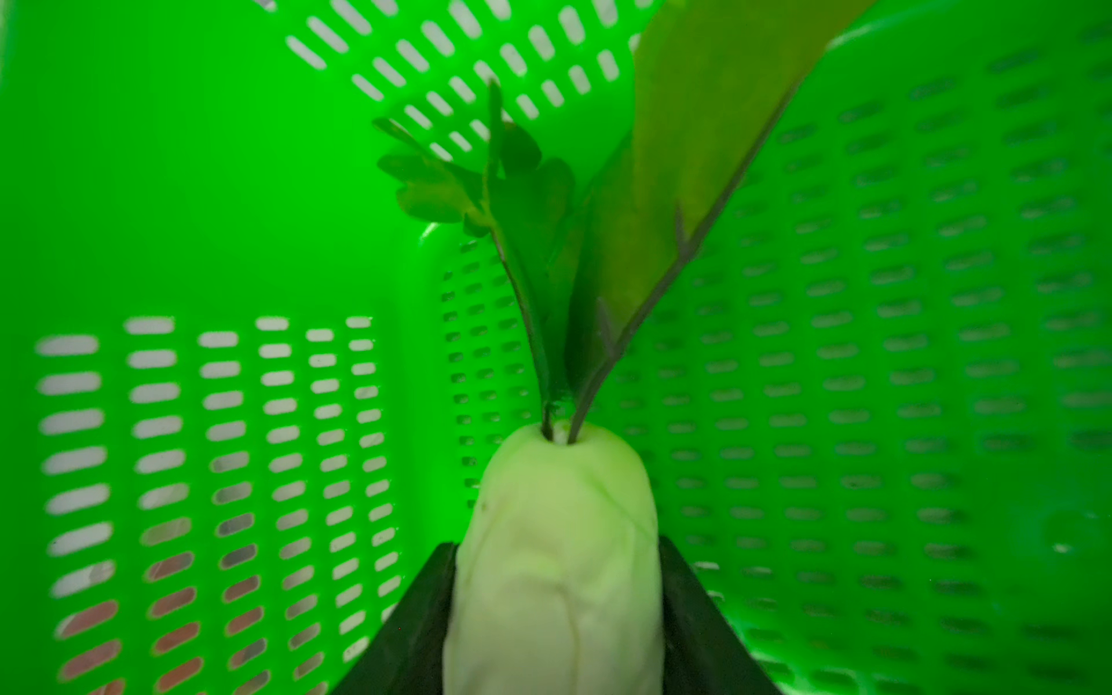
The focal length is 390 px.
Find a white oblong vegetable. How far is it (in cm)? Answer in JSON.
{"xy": [558, 621], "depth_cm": 6.6}
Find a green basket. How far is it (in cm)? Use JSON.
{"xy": [859, 392], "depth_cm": 8.5}
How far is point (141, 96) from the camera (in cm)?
7.6
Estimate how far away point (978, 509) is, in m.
0.077
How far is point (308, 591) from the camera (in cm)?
10.6
